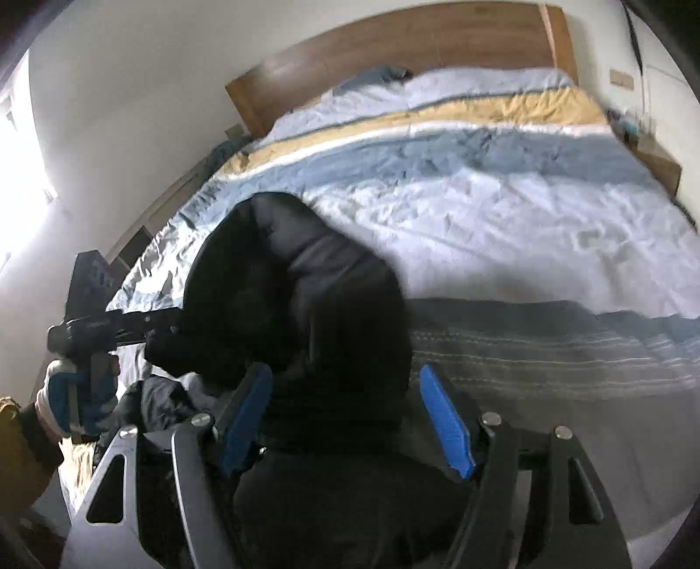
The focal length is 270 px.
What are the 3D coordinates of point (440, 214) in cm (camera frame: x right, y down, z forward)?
(15.3, -13.0, 40.5)

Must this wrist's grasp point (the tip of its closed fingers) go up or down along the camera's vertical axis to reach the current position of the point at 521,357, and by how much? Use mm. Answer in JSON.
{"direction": "down", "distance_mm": 26}

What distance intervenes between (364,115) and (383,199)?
2.082ft

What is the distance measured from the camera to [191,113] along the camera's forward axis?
1311 mm

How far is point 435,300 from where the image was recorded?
304mm

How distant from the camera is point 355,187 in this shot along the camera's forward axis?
56.1cm

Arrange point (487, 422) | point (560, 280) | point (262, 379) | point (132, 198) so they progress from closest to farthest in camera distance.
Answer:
point (487, 422)
point (262, 379)
point (560, 280)
point (132, 198)

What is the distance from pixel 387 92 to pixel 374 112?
12.2 centimetres

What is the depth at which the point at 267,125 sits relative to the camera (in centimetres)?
134.2

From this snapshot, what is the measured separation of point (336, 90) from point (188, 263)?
3.364 feet

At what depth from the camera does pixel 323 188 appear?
0.608 m

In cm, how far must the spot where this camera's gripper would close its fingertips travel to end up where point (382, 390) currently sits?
9.1

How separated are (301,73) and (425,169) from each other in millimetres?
1098

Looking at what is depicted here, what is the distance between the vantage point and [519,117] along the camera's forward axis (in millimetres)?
584

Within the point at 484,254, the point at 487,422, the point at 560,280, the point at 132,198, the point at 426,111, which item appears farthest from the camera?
the point at 132,198

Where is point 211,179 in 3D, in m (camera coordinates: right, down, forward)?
(-0.631, -0.542, 1.071)

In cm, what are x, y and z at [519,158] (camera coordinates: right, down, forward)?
(37.4, -29.3, 43.7)

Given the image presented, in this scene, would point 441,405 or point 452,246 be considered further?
point 452,246

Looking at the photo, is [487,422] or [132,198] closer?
[487,422]

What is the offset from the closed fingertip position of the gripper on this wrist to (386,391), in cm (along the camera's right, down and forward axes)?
(3.1, 4.2, 7.7)

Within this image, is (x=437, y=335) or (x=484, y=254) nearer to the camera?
(x=437, y=335)

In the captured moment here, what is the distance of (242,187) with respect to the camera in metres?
0.904

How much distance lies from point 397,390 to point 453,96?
950 mm

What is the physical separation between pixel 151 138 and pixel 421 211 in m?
1.771

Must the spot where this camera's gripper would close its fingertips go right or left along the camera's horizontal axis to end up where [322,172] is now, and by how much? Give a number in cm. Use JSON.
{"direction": "left", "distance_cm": 6.5}

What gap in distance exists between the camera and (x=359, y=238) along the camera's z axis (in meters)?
0.438

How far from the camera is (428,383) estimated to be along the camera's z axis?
105 millimetres
